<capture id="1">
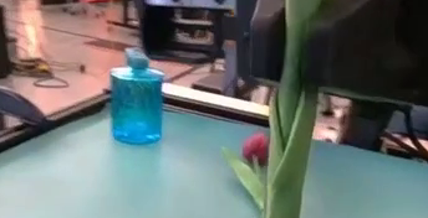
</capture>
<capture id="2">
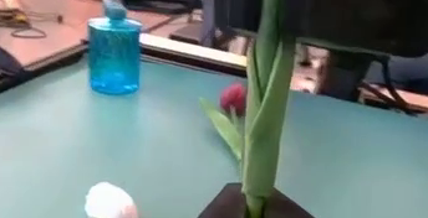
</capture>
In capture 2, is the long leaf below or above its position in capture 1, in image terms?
above

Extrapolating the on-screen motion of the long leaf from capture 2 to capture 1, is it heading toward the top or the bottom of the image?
the bottom

